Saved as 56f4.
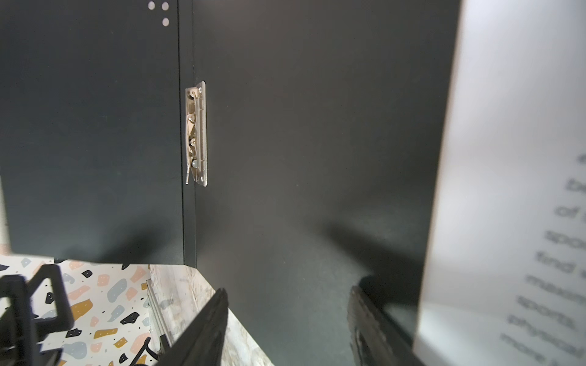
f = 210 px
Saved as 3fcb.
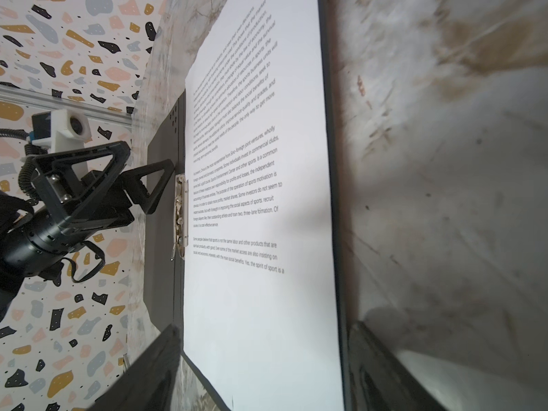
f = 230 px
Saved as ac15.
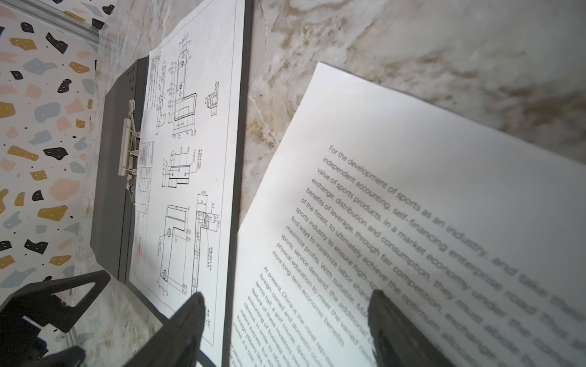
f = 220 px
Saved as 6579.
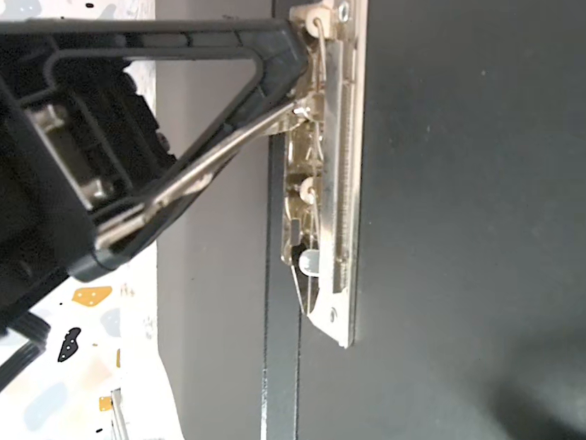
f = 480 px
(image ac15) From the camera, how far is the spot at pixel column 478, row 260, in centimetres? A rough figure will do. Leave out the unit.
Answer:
8
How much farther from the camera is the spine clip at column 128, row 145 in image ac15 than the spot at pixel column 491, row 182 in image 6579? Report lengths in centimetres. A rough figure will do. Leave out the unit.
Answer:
19
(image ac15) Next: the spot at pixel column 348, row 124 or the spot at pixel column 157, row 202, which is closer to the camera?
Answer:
spot at pixel column 348, row 124
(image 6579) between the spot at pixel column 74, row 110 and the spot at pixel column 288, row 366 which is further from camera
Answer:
spot at pixel column 288, row 366
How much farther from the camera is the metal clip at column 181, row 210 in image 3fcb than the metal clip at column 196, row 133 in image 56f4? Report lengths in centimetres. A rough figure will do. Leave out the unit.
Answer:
7
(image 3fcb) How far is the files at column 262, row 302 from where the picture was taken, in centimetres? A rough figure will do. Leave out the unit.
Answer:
15
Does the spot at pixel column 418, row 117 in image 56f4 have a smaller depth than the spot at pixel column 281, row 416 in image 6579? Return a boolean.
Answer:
true
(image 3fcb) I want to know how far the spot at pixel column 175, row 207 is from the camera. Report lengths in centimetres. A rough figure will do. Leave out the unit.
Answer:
30
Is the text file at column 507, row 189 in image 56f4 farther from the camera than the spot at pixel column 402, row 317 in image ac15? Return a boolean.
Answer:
false
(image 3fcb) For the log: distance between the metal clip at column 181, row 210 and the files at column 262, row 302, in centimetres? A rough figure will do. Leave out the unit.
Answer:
18
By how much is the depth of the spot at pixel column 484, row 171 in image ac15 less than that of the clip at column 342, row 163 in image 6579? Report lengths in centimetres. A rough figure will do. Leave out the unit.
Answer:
6
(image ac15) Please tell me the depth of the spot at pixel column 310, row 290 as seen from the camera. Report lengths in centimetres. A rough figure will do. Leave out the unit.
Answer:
12
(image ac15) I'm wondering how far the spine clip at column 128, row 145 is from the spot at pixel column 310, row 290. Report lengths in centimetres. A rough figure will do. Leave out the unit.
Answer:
29
